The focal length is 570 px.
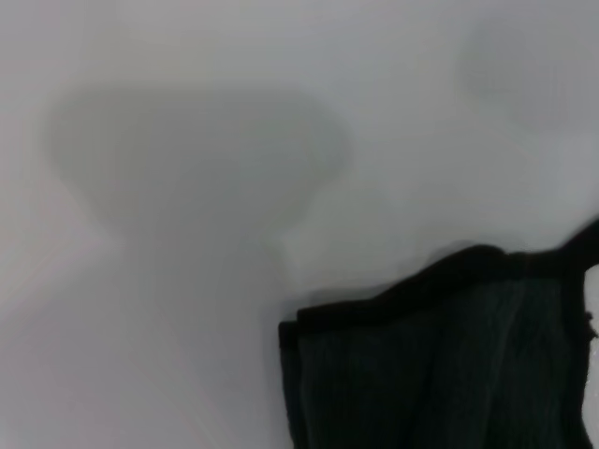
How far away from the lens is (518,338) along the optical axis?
8.23 inches

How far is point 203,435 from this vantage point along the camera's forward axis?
195 mm

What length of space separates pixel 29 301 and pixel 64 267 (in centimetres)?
1.5

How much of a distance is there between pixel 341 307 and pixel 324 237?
0.027 metres

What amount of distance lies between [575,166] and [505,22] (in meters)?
0.065

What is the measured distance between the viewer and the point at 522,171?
22.7 cm

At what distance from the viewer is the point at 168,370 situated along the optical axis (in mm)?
196

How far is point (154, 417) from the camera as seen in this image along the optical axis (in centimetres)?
19.4

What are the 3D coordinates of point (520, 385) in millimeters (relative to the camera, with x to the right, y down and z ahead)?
(82, 57, 207)

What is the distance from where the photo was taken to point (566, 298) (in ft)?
0.719

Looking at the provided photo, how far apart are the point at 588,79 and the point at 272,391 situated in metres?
0.180

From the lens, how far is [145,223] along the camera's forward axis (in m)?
0.202

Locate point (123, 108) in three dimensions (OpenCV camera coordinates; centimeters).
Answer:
(-6.1, -4.3, 20.7)

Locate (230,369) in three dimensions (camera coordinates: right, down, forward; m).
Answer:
(-0.022, 0.050, 0.200)

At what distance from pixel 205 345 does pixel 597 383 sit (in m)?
0.149

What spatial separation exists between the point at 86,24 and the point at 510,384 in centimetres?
20.1

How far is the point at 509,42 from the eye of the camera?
235 mm

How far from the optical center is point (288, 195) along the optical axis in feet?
0.693
